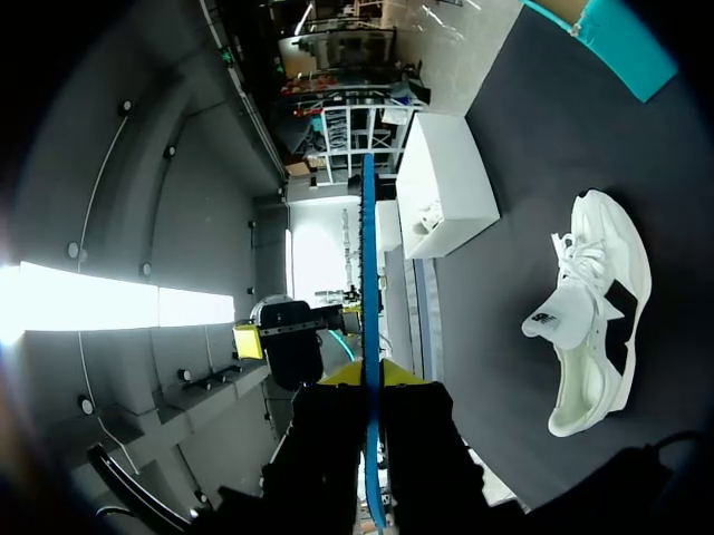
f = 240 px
In camera coordinates, point (x=196, y=381) has a depth of 2.25 m.
Comparing how far point (x=454, y=369) and point (x=218, y=242) are from the camera, the farther is point (x=218, y=242).
In this image, the depth of point (x=492, y=220) is roughly 0.45 m.
Point (x=228, y=308) appears at a camera distance of 2.17 m.
The direct distance between point (x=454, y=369) and point (x=228, y=308) works out to 2.33 m.
The estimated depth of point (x=259, y=270) from the camera is 4.67 m.
